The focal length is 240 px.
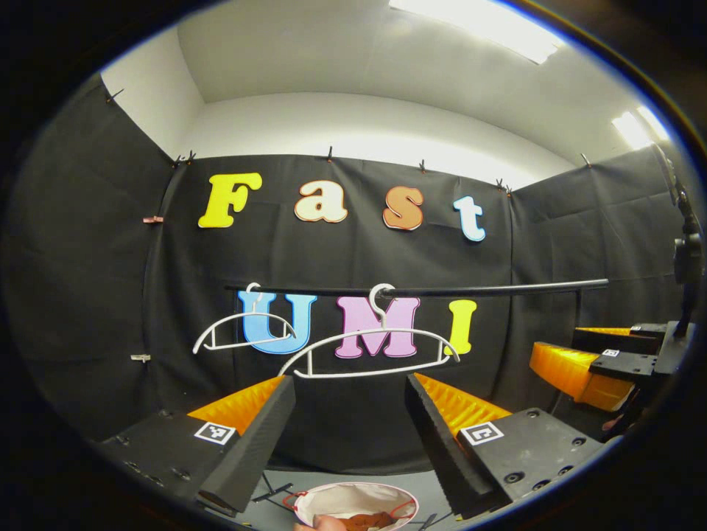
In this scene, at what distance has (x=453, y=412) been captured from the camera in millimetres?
96

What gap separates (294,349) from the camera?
0.89 meters

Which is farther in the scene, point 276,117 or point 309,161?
point 276,117

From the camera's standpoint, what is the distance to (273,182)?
41.48 inches

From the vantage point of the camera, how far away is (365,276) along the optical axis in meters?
1.01

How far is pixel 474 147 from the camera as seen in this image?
1566 millimetres

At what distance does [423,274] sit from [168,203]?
1355 mm

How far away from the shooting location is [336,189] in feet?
3.60

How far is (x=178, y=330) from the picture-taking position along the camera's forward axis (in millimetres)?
820

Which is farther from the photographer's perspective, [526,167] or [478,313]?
[526,167]

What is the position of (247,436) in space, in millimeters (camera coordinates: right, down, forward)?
(-48, 88, 72)

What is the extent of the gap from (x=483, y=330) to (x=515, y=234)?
65.5cm

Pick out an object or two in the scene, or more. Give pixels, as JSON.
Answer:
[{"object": "black rail", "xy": [418, 291]}, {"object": "white laundry hamper", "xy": [351, 498]}, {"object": "reddish-brown garment", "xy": [370, 521]}]

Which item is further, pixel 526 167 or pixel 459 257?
pixel 526 167

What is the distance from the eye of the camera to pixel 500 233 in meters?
1.13

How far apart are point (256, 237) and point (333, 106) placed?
1.56 metres

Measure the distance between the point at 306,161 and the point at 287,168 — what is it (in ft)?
0.36

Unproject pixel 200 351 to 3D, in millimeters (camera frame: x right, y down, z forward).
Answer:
(-682, 432, 824)
